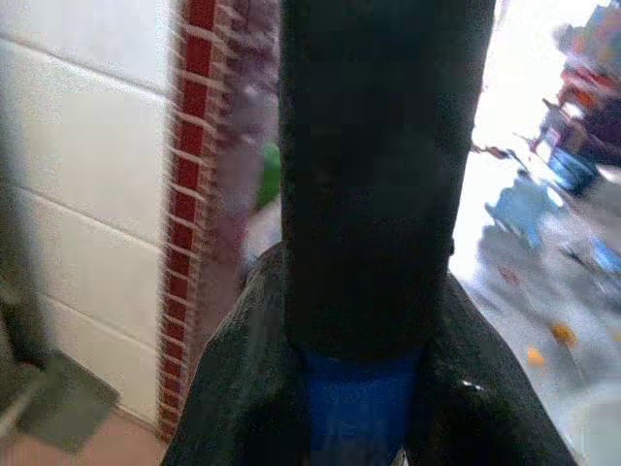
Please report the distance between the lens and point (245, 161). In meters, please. 0.562 meters from the camera.
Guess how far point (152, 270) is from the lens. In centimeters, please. Roughly 61.2 centimeters.
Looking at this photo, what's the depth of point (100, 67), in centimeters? That's 49.1 centimeters.
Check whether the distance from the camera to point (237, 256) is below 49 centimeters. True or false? False
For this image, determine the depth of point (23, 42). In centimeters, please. About 51.6 centimeters from the camera.
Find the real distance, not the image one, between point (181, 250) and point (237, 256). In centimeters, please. approx 14.9 centimeters
